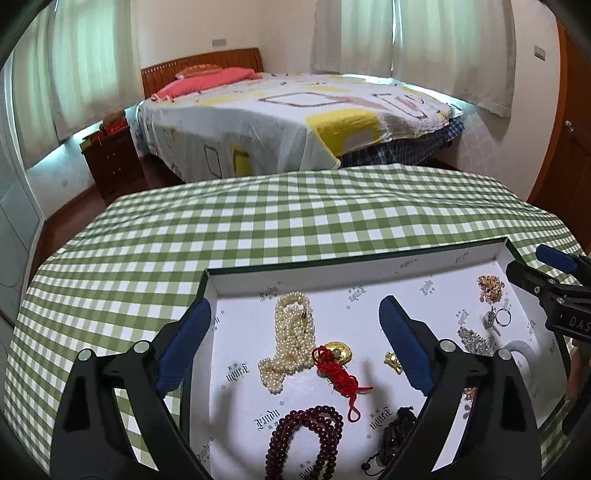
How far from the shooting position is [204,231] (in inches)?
10.27

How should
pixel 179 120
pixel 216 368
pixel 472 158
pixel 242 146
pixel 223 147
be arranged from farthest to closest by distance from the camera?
1. pixel 472 158
2. pixel 179 120
3. pixel 223 147
4. pixel 242 146
5. pixel 216 368

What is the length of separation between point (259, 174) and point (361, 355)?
465 millimetres

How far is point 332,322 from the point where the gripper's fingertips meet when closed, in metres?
0.06

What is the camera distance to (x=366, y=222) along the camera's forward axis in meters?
0.26

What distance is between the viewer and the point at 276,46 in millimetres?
1822

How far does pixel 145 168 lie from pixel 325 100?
1.86 m

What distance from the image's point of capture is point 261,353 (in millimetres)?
156

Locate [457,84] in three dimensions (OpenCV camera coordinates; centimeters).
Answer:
(102.1, -97.7, 91.2)

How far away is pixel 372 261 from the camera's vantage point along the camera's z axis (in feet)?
0.60

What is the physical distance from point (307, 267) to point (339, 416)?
11.7cm

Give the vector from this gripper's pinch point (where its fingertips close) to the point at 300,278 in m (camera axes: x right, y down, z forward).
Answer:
(0.004, -0.001, 0.057)

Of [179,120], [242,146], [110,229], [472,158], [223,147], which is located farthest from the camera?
[472,158]

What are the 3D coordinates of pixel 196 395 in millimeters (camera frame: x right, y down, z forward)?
(-65, 104, 113)

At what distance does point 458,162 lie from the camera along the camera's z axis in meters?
1.29

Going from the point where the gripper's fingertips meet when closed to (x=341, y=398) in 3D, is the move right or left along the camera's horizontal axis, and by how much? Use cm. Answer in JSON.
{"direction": "right", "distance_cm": 3.2}

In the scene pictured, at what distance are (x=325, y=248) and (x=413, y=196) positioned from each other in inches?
7.89

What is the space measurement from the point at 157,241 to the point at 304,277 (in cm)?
19.5

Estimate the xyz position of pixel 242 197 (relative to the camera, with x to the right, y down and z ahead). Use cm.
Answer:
(-7.5, -5.8, 31.0)

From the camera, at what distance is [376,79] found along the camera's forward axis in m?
1.34

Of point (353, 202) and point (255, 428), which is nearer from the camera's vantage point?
point (255, 428)

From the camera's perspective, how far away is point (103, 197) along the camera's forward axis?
1.39m

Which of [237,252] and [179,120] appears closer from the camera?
[237,252]

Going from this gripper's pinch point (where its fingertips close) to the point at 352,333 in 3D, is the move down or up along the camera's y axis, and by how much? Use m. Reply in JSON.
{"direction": "down", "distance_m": 0.040}

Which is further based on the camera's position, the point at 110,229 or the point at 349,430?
the point at 110,229

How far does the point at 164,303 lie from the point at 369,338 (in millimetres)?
188

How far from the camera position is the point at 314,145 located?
0.38 m
